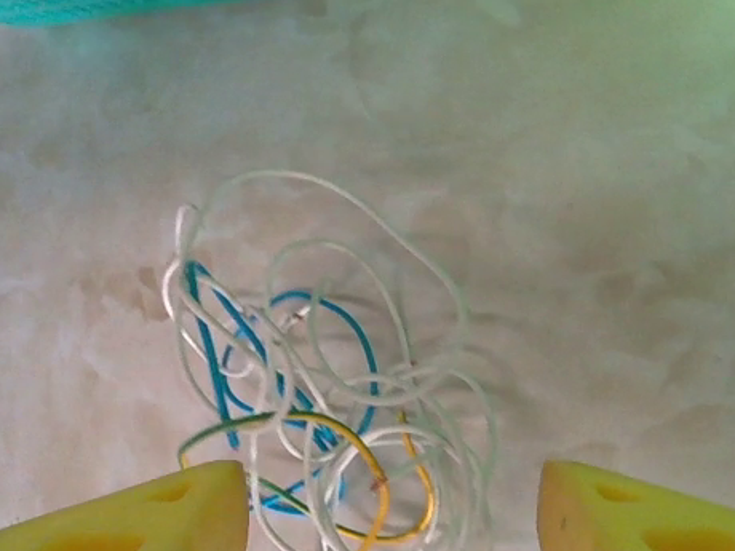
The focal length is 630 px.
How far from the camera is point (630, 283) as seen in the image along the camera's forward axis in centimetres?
14.6

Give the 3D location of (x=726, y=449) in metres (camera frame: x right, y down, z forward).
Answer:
(0.077, 0.037, 0.131)

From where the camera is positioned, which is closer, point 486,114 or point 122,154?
point 486,114

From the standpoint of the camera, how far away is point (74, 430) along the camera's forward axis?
251 mm

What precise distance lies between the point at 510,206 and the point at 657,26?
57 mm

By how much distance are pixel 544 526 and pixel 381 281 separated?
9.9 centimetres

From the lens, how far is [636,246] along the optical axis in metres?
0.15

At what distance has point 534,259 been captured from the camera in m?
0.16

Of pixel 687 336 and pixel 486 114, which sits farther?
pixel 486 114

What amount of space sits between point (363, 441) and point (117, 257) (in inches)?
5.30

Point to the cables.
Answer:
[326, 393]

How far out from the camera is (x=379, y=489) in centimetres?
17.0

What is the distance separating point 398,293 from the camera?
180 mm

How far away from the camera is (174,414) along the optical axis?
8.75 inches

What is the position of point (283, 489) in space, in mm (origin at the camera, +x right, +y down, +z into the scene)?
(-25, 64, 192)

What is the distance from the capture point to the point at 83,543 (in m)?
0.07

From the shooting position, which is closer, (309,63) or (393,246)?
(393,246)
